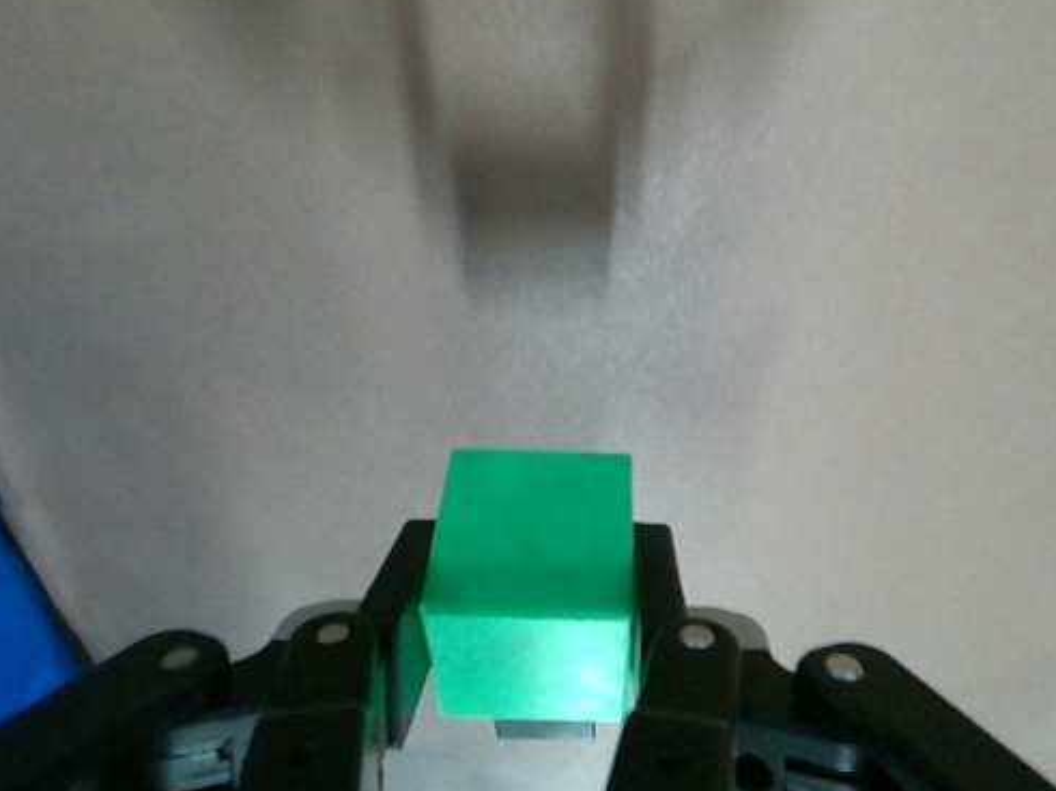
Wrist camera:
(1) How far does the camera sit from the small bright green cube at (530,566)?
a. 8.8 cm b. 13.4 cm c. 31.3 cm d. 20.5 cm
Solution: b. 13.4 cm
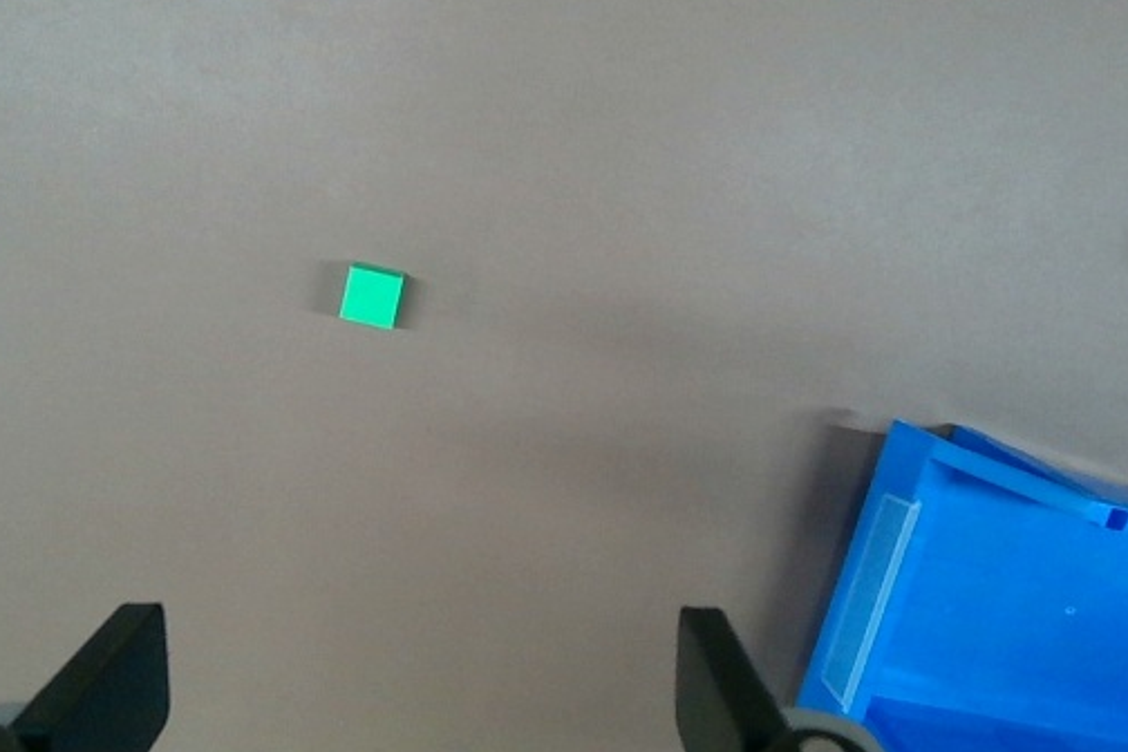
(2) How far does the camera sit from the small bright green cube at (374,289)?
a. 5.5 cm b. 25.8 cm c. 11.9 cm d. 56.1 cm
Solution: d. 56.1 cm
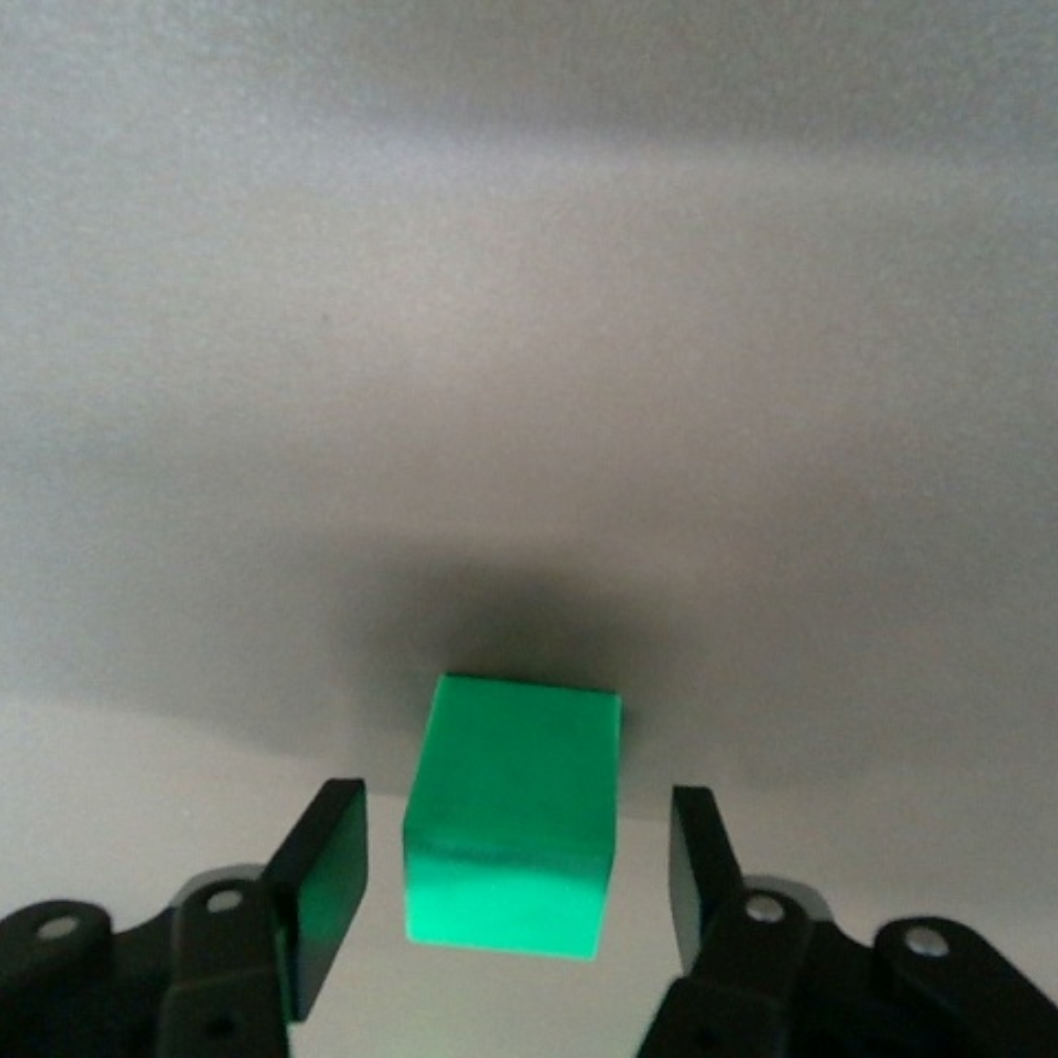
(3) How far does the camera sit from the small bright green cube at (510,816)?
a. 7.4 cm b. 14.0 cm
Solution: b. 14.0 cm
